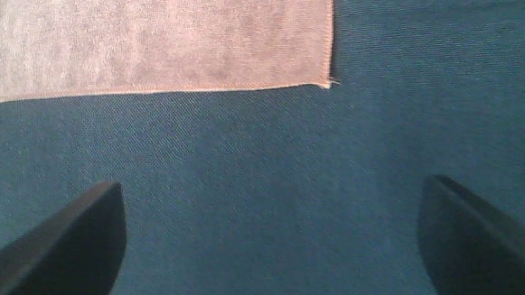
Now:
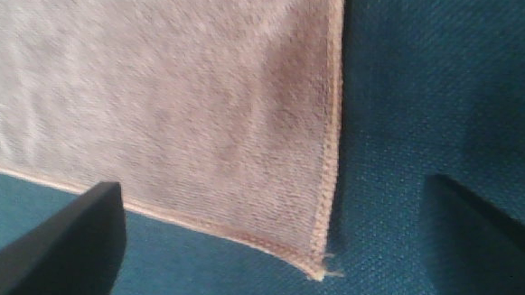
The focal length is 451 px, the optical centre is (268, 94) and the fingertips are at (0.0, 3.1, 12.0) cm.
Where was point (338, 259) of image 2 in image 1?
[336, 78]
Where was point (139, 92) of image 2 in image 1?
[216, 19]
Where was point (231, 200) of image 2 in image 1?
[271, 69]
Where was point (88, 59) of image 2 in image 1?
[183, 6]
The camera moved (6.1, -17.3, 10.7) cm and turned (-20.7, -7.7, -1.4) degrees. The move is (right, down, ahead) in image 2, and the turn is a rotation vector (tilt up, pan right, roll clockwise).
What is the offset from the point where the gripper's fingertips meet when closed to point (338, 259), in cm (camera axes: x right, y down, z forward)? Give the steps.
Same point in image 1: (336, 78)
Lens distortion: small
Corrected for the turn = (336, 78) rotated by (20.7, 7.7, 1.4) degrees = (412, -96)
Shift in y = -96 - 259 = -355 px
Pixels from centre = -96 - 94 = -190 px
Depth = (focal length * move down - pixels from centre * move ahead) / shift = (451 * (-17.3) - (-190) * 10.7) / (-355) = (-7802.3 - (-2033)) / (-355) = -5769.3 / (-355) = 16.3 cm
Right of the camera = (x - centre x) * depth / focal length = (338 - 268) * 16.3 / 451 = 2.5 cm
Down from the camera = (y - centre y) * depth / focal length = (259 - 94) * 16.3 / 451 = 6.0 cm
From the fingertips = (right, down, depth) - fingertips = (2.5, 6.0, 16.3) - (0.0, 3.1, 12.0) = (2.5, 2.9, 4.3) cm
Would the fingertips close on that exact spot? no
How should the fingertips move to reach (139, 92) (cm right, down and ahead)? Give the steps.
Same point in image 1: (216, 19)
Lens distortion: small
Corrected for the turn = (216, 19) rotated by (20.7, 7.7, 1.4) degrees = (279, -168)
Shift in y = -168 - 92 = -260 px
Pixels from centre = -168 - 94 = -262 px
Depth = (focal length * move down - pixels from centre * move ahead) / shift = (451 * (-17.3) - (-262) * 10.7) / (-260) = (-7802.3 - (-2803.4)) / (-260) = -4998.9 / (-260) = 19.2 cm
Right of the camera = (x - centre x) * depth / focal length = (139 - 268) * 19.2 / 451 = -5.5 cm
Down from the camera = (y - centre y) * depth / focal length = (92 - 94) * 19.2 / 451 = -0.1 cm
From the fingertips = (right, down, depth) - fingertips = (-5.5, -0.1, 19.2) - (0.0, 3.1, 12.0) = (-5.5, -3.2, 7.2) cm
Would the fingertips close on that exact spot? no
